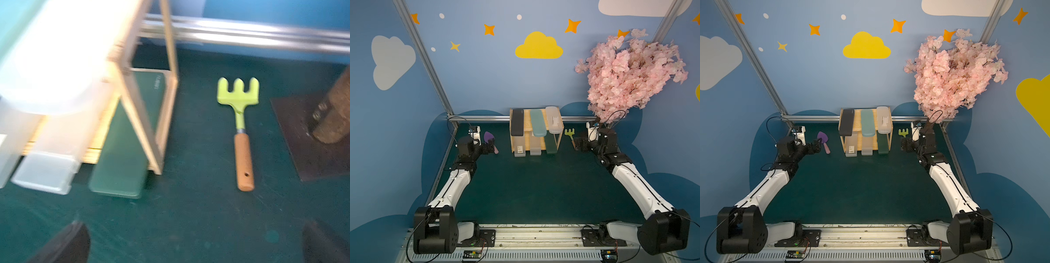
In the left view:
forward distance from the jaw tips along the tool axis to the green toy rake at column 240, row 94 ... 327 millimetres
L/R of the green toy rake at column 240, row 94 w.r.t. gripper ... right
